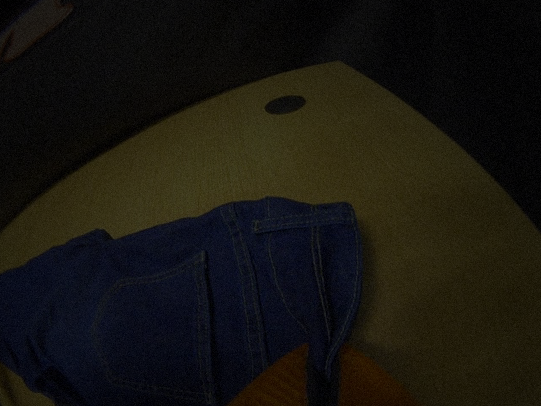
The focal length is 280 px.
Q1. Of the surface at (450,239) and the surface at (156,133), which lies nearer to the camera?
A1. The surface at (450,239).

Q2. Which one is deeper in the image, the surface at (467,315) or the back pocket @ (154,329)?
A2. The back pocket @ (154,329).

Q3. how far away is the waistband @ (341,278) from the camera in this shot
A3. 0.17 m.

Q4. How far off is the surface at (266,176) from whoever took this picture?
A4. 0.28 m.

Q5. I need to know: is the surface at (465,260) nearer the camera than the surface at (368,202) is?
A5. Yes.

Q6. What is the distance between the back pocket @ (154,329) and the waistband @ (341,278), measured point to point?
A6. 0.15 m.

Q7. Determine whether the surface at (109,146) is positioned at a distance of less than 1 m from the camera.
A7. Yes.

